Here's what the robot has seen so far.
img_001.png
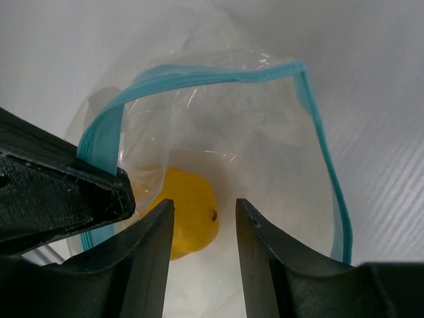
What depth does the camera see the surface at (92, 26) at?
246 mm
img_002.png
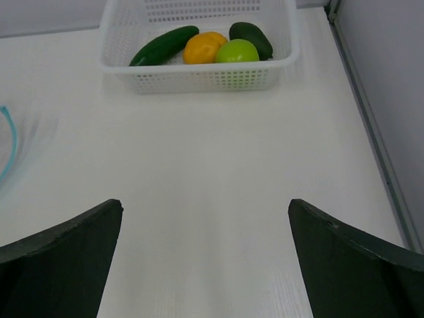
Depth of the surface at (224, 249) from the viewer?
423 mm
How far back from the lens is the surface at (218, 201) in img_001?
222 mm
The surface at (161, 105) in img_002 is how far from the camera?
556 mm
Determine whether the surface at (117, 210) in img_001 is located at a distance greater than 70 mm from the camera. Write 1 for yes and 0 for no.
1
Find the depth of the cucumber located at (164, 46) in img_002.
559 mm
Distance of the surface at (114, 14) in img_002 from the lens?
547 mm
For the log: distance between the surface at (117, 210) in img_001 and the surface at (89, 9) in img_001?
223 mm
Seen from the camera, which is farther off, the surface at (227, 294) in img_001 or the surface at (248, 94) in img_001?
the surface at (227, 294) in img_001
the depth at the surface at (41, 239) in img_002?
88 mm
